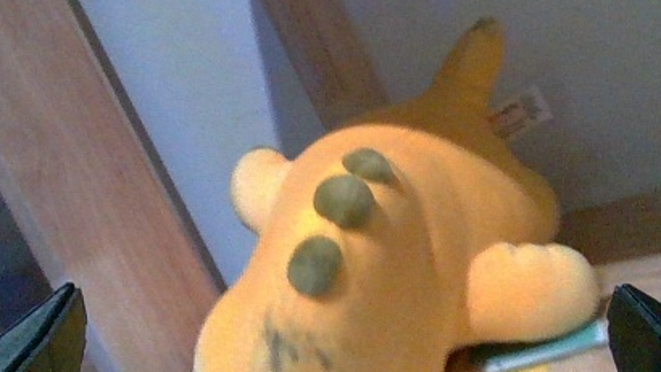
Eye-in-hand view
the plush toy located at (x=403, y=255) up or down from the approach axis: down
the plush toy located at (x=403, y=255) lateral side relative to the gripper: right
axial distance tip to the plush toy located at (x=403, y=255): 0.119 meters
